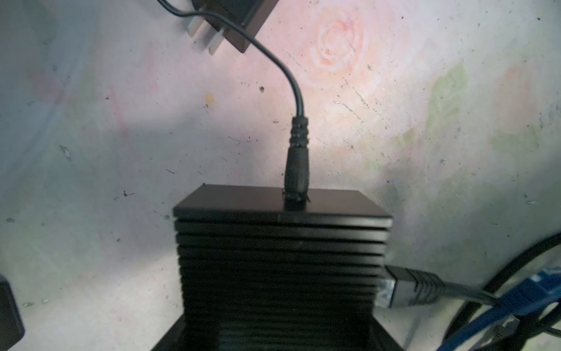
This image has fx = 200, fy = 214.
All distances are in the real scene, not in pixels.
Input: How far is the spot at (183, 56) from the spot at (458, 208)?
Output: The direct distance between the spot at (183, 56) and the spot at (458, 208) works out to 224 mm.
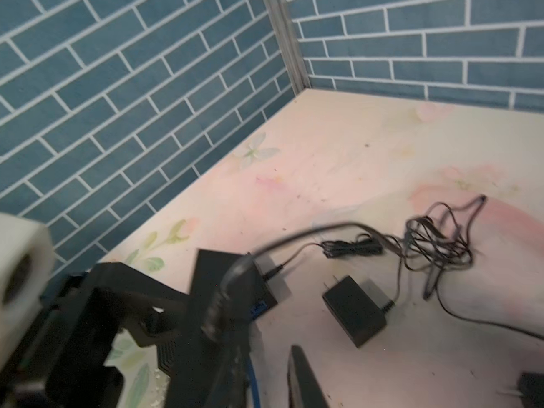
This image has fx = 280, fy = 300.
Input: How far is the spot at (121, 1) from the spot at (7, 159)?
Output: The direct distance between the spot at (121, 1) and the spot at (7, 159) works out to 310 mm.
